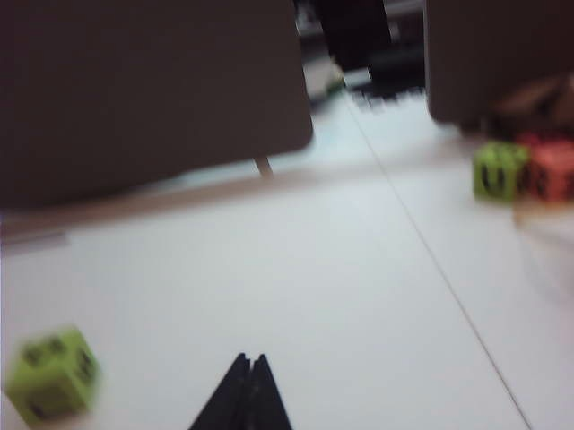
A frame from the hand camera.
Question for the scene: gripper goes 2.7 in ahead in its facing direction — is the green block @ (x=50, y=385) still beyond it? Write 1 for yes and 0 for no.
1
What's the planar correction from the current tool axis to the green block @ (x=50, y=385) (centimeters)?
left: 19.1 and down: 21.2
